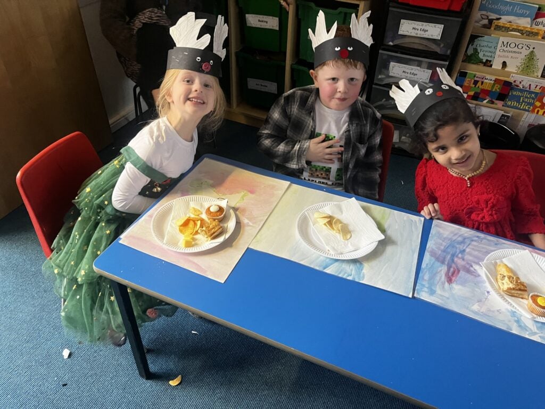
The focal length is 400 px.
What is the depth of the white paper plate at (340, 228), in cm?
108.3
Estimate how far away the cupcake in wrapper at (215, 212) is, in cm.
111.2
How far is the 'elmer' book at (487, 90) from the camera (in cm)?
225.2
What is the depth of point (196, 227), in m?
1.116
